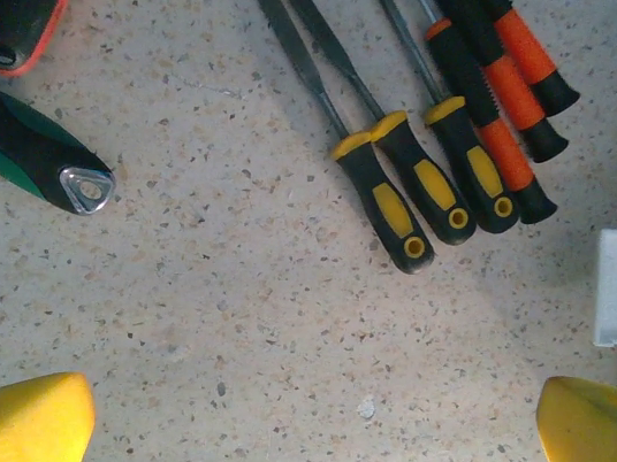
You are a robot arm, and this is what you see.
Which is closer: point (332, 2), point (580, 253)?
point (332, 2)

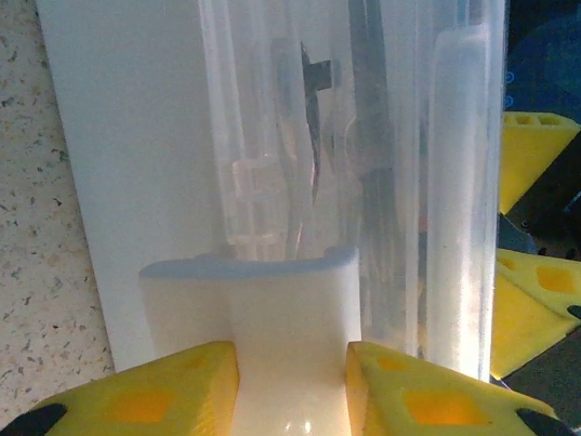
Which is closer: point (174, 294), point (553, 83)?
point (174, 294)

